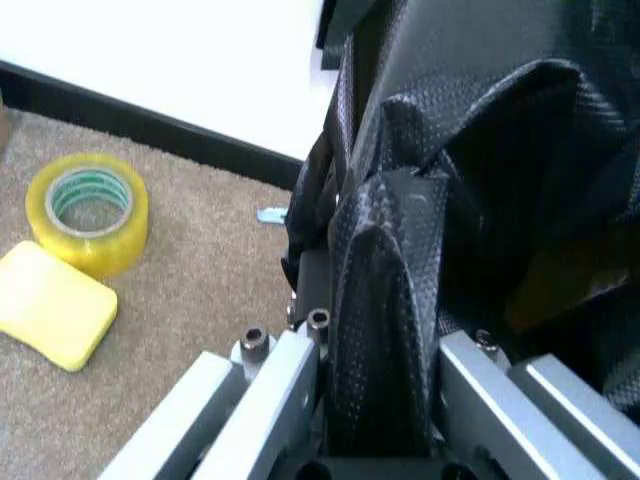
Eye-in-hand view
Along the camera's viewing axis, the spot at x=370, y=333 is 8 cm out.
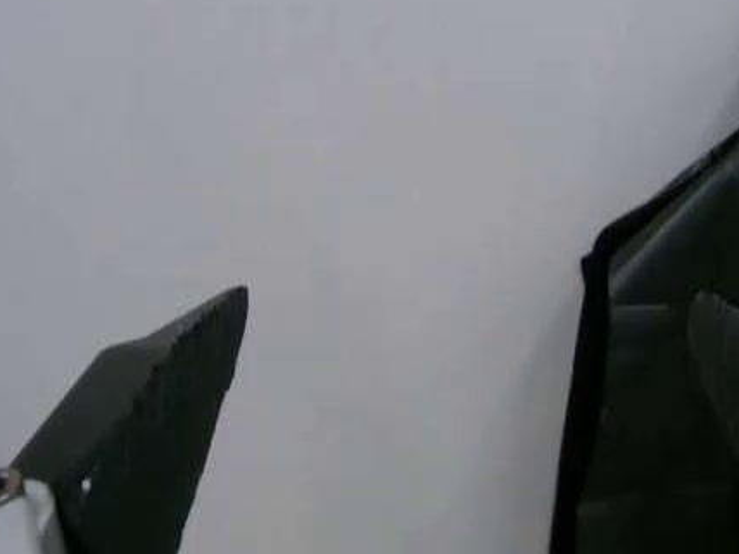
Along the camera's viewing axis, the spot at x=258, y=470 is 48 cm out.
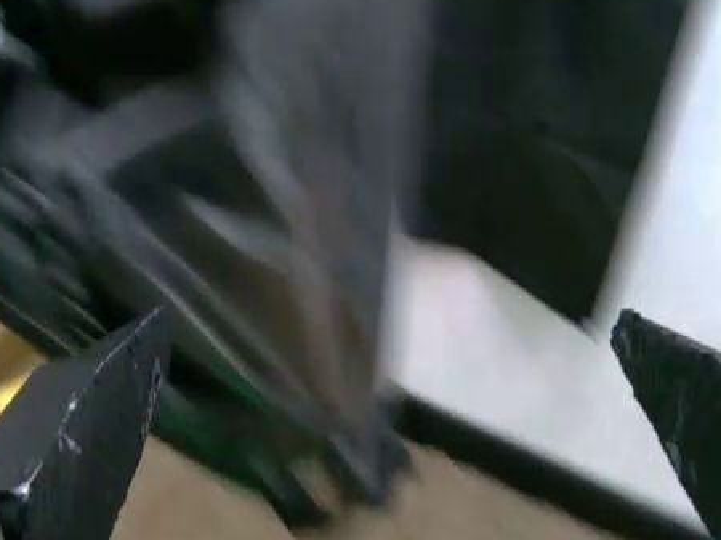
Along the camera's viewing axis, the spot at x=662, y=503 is 58 cm out.
